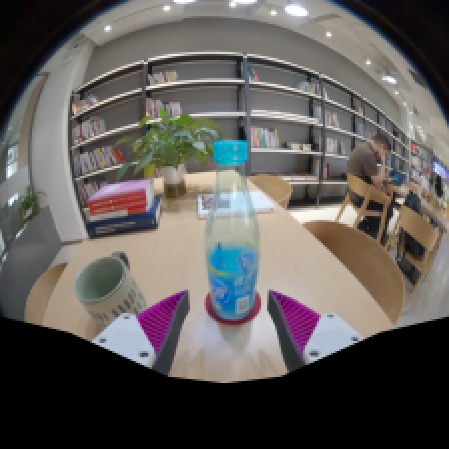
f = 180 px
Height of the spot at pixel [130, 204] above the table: 0.081m.
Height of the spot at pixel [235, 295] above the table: 0.065m.
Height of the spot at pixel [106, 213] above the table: 0.069m.
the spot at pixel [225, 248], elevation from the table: 0.133m.
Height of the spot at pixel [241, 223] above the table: 0.157m.
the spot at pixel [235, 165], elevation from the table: 0.210m.
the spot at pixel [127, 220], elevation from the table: 0.040m.
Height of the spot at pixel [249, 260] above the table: 0.115m.
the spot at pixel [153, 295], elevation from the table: 0.000m.
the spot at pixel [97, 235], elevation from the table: 0.000m.
